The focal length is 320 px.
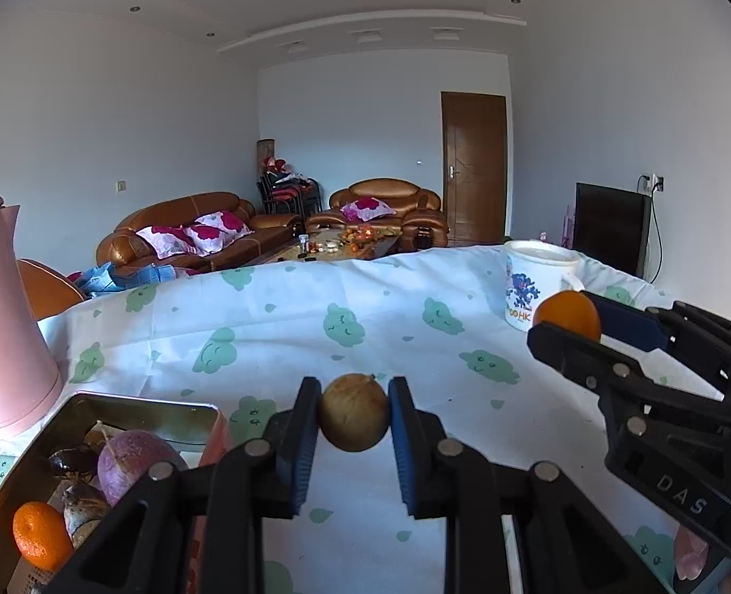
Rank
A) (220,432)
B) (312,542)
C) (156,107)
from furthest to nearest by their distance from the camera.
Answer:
(156,107)
(220,432)
(312,542)

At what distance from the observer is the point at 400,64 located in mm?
3474

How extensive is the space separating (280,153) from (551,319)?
4.73m

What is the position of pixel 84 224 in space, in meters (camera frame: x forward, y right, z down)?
(1.741, -2.183, -0.591)

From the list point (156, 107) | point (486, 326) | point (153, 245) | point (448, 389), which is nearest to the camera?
point (448, 389)

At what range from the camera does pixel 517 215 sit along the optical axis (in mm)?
3715

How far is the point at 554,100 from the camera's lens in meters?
2.15

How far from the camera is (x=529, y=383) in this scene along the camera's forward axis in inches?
10.19

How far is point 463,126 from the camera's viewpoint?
3671 millimetres

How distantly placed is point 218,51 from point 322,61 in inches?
57.80

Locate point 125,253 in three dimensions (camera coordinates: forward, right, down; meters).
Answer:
(1.858, -1.746, -0.330)

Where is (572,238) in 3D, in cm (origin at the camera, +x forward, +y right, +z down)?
(180.8, 139.0, -39.8)

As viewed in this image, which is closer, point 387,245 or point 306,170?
point 387,245

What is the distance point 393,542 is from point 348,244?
6.531ft

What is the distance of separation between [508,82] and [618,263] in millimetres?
3512

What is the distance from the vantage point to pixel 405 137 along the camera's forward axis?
384.2 centimetres

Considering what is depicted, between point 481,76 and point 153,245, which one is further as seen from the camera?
point 481,76

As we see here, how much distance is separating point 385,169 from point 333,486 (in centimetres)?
427.0

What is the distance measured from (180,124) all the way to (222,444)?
3625 millimetres

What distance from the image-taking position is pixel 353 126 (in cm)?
389.3

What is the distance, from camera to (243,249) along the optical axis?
250.6 cm

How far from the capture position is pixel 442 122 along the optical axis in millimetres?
3698
